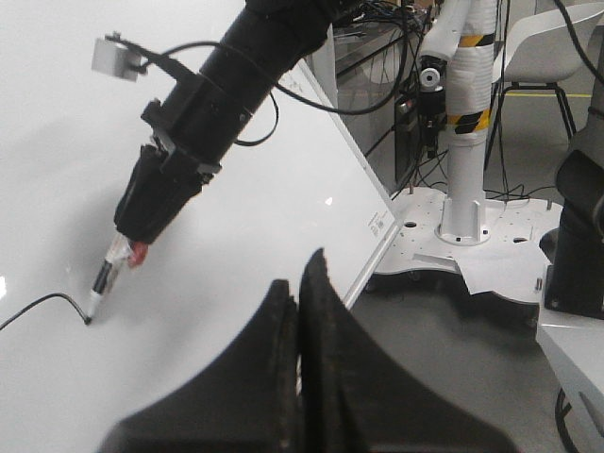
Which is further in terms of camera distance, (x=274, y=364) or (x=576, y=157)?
(x=576, y=157)

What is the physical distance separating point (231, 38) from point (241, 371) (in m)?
0.324

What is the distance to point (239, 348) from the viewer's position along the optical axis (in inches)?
3.29

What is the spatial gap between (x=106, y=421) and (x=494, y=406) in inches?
53.42

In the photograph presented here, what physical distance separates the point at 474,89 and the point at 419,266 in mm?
806

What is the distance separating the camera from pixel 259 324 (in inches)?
3.74

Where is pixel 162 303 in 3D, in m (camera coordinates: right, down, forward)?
(-0.136, 0.095, 0.452)

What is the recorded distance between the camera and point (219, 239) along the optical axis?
0.519 m

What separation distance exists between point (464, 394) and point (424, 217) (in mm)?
1027

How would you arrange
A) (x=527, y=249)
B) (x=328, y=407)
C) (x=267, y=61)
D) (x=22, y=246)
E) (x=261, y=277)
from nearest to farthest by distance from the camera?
(x=328, y=407) < (x=267, y=61) < (x=22, y=246) < (x=261, y=277) < (x=527, y=249)

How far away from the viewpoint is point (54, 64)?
452mm

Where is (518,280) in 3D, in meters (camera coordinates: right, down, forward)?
(0.813, 0.283, 1.758)

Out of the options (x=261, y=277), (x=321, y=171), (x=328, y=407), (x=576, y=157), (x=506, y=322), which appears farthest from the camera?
(x=506, y=322)

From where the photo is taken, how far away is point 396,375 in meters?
0.073

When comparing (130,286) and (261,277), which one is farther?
(261,277)

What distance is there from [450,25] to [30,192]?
4.025ft

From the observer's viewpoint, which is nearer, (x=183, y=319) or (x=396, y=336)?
(x=183, y=319)

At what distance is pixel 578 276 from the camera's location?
18.64 inches

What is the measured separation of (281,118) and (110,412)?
0.420 m

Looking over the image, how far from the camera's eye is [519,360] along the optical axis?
1583 millimetres

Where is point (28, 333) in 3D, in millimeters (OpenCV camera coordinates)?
(-217, 102, 370)

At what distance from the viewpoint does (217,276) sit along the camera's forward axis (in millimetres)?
503

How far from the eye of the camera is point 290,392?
71 mm
